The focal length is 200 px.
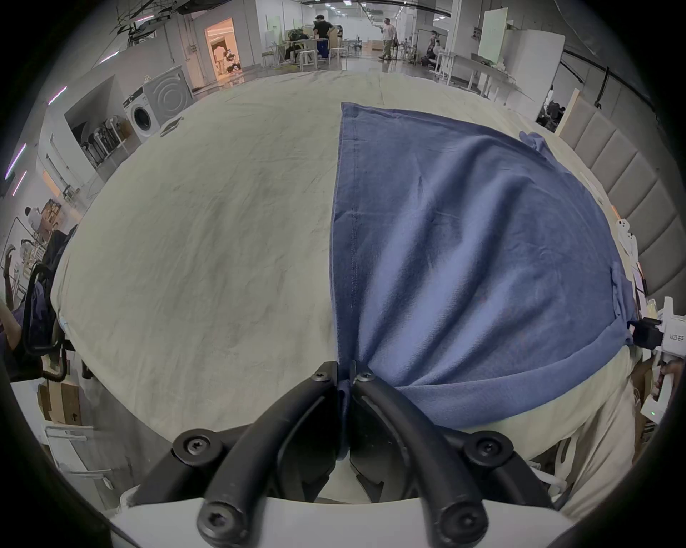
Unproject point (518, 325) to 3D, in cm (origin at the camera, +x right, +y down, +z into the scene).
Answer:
(13.9, 4.1, 11.9)

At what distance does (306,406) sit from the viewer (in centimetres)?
6.7

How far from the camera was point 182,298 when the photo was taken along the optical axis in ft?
0.464

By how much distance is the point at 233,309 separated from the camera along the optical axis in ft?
0.452

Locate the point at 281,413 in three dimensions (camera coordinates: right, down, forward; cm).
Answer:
(-2.3, 5.0, 6.1)

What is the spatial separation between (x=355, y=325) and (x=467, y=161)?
27.8cm

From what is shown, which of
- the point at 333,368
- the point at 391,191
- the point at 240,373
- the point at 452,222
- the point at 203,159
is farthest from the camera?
the point at 203,159

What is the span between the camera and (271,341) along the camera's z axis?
0.129m

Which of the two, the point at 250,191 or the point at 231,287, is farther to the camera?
the point at 250,191

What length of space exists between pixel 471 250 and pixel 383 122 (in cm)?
26.6

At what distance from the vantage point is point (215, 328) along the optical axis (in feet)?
0.430

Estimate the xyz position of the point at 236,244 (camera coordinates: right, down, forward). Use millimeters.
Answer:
(-95, -27, 164)

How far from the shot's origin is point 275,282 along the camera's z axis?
0.148 meters

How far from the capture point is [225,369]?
0.388 feet

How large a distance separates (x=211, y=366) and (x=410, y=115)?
0.463 meters

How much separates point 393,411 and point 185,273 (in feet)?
0.636

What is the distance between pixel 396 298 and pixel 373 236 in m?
0.056

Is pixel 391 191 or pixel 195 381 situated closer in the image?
pixel 195 381

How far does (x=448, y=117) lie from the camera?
292mm

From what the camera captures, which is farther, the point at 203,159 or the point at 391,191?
the point at 203,159

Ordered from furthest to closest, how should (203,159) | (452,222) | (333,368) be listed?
1. (203,159)
2. (452,222)
3. (333,368)

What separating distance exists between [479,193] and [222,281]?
282mm

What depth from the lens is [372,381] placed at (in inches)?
3.22
